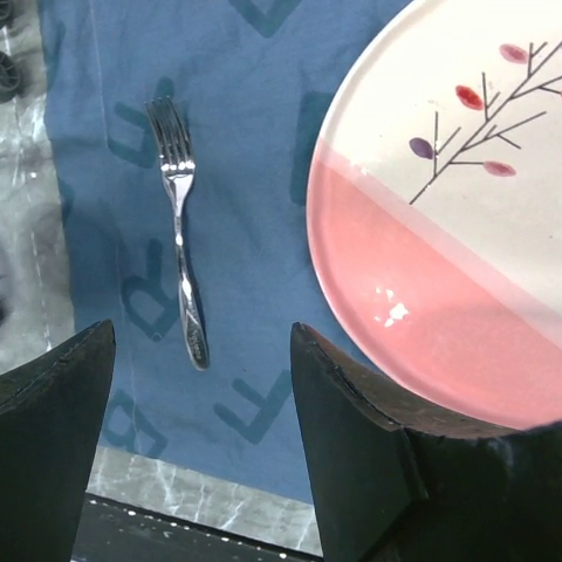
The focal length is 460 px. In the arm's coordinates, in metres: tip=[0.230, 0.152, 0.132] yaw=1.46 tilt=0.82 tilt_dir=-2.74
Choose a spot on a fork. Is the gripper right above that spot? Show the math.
Fork: at (175, 145)
Where the gripper would land: (309, 277)
Offset right in the image ≈ -0.083 m
Offset up in the image ≈ 0.072 m
Image right, in the arm's axes = (cos(yaw), sin(yaw)) = (cos(1.46), sin(1.46)) = (0.111, 0.994)
Image up, in the arm's axes = (-sin(yaw), cos(yaw)) = (-0.994, 0.111)
Move = offset right * image right + offset up * image up = -0.083 * (0.111, 0.994) + 0.072 * (-0.994, 0.111) = (-0.081, -0.075) m
Target = tip + move = (0.230, 0.152) + (-0.081, -0.075) = (0.149, 0.077) m
Distance to move = sqrt((-0.081)^2 + (-0.075)^2) = 0.110 m
Lined up (within 0.02 m)? 0.110 >= 0.02, so no
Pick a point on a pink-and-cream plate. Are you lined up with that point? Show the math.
Pink-and-cream plate: at (445, 199)
Where the gripper would land: (309, 277)
Offset right in the image ≈ 0.064 m
Offset up in the image ≈ 0.041 m
Image right, in the arm's axes = (cos(yaw), sin(yaw)) = (cos(1.46), sin(1.46)) = (0.111, 0.994)
Image up, in the arm's axes = (-sin(yaw), cos(yaw)) = (-0.994, 0.111)
Move = offset right * image right + offset up * image up = 0.064 * (0.111, 0.994) + 0.041 * (-0.994, 0.111) = (-0.034, 0.068) m
Target = tip + move = (0.230, 0.152) + (-0.034, 0.068) = (0.196, 0.220) m
Distance to move = sqrt((-0.034)^2 + 0.068^2) = 0.076 m
Lined up (within 0.02 m)? 0.076 >= 0.02, so no
